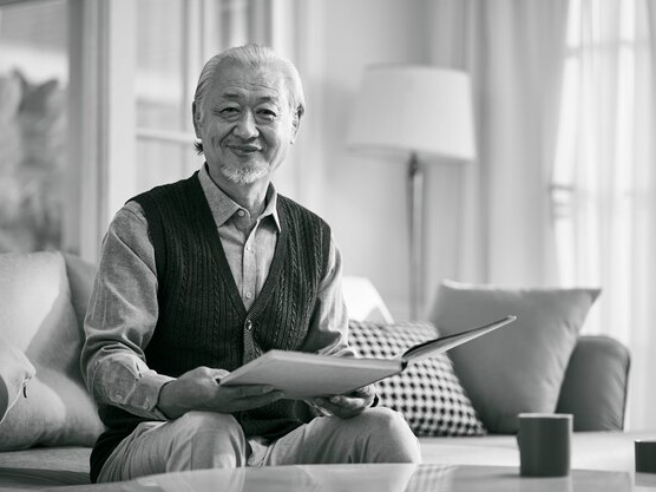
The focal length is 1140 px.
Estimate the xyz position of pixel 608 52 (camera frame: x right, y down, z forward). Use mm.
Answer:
(1056, -729, 4272)

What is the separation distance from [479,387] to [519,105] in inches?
67.6

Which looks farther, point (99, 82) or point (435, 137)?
point (435, 137)

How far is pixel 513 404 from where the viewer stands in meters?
3.12

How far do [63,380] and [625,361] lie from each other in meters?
1.59

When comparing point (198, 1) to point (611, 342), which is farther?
point (198, 1)

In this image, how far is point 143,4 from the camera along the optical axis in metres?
3.68

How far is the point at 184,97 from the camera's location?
149 inches

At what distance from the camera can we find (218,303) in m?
2.02

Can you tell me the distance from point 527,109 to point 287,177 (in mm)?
1027

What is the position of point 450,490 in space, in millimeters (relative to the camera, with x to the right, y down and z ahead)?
(158, 316, 1469)

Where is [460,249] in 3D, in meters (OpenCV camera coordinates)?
(0.54, 0.01, 4.66)

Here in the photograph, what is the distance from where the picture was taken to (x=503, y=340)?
10.6ft

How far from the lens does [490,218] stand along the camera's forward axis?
4.59 meters

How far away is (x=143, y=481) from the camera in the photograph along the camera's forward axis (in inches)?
58.4

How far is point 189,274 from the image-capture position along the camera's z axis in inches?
79.5

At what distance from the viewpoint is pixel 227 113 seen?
2101 millimetres

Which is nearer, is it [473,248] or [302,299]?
[302,299]

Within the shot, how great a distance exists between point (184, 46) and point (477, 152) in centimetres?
141

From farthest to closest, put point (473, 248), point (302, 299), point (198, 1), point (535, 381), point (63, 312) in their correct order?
point (473, 248) → point (198, 1) → point (535, 381) → point (63, 312) → point (302, 299)

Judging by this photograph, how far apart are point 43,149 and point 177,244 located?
7311 millimetres

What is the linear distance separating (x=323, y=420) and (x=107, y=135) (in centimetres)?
178

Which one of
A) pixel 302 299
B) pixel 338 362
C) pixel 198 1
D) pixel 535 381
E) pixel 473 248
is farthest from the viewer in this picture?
pixel 473 248
